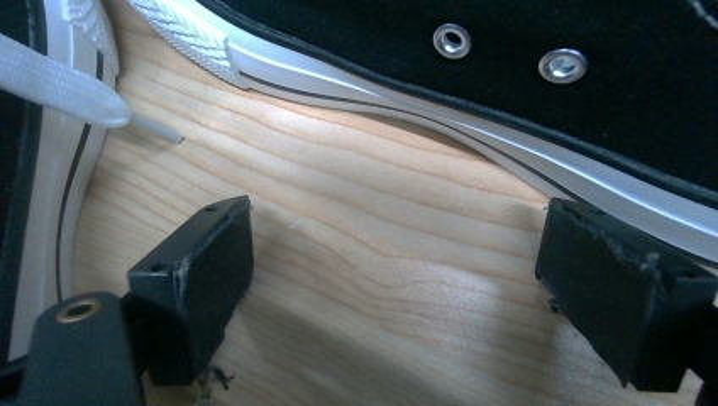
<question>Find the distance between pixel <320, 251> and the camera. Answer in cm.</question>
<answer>11</answer>
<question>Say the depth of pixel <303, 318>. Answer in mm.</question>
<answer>106</answer>
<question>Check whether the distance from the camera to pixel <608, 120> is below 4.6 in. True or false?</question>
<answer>true</answer>
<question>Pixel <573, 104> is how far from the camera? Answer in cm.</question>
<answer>8</answer>
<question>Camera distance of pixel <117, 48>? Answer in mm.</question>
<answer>147</answer>
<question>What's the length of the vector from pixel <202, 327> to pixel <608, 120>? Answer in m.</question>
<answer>0.09</answer>
